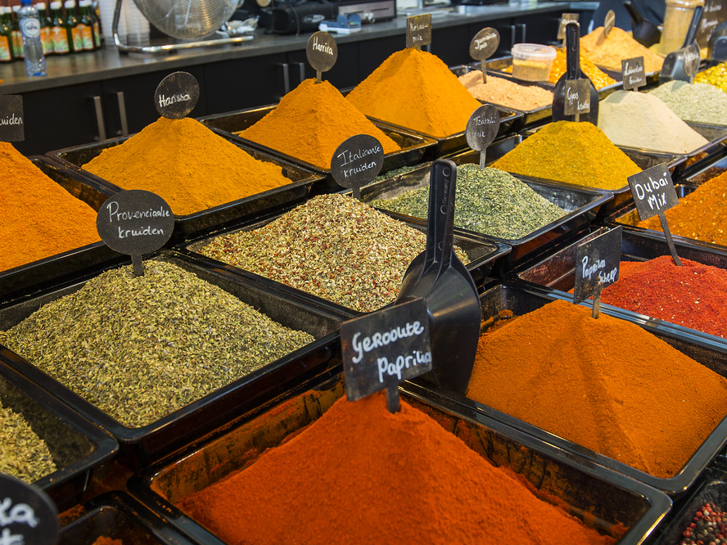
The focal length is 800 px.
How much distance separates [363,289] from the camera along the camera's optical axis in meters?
1.23

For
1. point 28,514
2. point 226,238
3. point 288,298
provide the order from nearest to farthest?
1. point 28,514
2. point 288,298
3. point 226,238

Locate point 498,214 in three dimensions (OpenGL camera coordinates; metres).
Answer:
(0.24, 0.11, -1.47)

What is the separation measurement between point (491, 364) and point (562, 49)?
205 centimetres

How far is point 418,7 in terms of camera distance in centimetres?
501

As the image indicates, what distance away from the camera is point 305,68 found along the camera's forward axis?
12.4 ft

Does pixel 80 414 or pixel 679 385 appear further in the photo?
pixel 679 385

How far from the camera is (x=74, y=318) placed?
3.59 ft

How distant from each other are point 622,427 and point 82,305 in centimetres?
73

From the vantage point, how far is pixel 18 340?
1.09 meters

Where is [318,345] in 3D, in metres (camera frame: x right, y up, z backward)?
(-0.06, -0.09, -1.02)

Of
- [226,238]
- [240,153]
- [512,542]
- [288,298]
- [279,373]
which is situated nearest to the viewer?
[512,542]

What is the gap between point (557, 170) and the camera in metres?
1.70

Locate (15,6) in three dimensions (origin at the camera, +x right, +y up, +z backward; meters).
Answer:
(-1.55, 1.18, -3.44)

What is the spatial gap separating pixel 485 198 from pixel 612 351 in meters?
0.55

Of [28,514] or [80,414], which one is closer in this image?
[28,514]

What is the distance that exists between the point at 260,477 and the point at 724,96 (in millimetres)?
2039

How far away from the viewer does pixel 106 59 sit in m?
3.29

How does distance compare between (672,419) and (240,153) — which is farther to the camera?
(240,153)

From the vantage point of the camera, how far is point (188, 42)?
11.4ft

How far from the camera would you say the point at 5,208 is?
128cm

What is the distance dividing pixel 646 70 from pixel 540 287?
1819 millimetres

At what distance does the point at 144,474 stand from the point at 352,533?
0.78 ft
